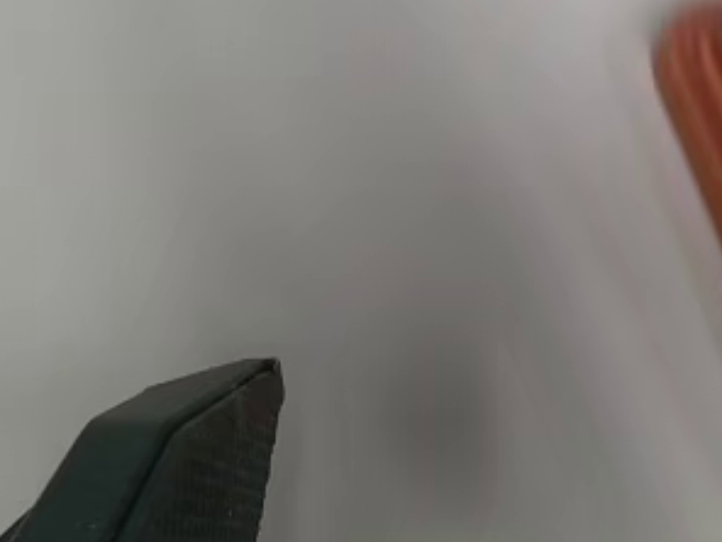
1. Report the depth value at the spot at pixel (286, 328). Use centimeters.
12.9 centimeters
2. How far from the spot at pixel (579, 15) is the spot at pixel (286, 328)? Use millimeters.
76 millimeters
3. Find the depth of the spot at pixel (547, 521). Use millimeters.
123 millimeters
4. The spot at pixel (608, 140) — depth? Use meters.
0.153 meters
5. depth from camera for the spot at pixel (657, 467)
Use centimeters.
12.9 centimeters
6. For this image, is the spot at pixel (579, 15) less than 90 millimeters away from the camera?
no
